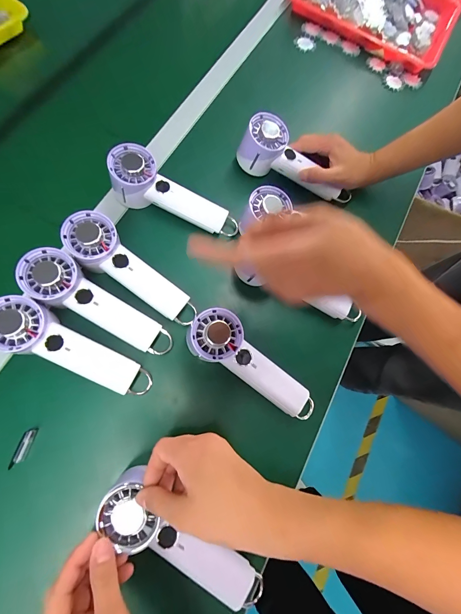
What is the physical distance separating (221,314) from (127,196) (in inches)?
8.74

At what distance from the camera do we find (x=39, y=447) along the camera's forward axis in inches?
14.23

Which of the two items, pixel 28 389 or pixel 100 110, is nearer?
pixel 28 389

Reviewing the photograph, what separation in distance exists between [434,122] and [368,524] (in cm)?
49.8

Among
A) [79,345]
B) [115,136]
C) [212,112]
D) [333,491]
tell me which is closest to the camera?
[79,345]

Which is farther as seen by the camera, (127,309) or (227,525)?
(127,309)

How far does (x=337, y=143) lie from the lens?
17.51 inches

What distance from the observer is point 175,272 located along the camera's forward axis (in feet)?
1.303

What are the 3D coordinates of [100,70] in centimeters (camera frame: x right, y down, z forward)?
(-27.8, -50.6, 60.1)

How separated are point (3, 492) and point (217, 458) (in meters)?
0.296

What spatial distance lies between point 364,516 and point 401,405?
0.905m

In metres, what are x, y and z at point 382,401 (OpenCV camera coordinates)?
(0.605, 0.378, 1.132)

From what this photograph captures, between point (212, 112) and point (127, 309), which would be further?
point (212, 112)

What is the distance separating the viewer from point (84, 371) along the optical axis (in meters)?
0.340

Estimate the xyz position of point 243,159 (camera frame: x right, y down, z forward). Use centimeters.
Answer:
(2.0, -23.5, 44.8)

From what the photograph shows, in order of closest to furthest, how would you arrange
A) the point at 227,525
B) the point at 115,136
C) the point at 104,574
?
the point at 227,525
the point at 104,574
the point at 115,136

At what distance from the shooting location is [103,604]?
0.234 meters

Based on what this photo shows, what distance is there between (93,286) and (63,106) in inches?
21.61

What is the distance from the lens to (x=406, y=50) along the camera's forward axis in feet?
1.947

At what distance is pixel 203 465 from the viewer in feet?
0.812

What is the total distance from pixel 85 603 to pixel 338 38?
95.9 cm

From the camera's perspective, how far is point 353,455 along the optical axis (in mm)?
1077

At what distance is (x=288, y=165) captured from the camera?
1.468 feet
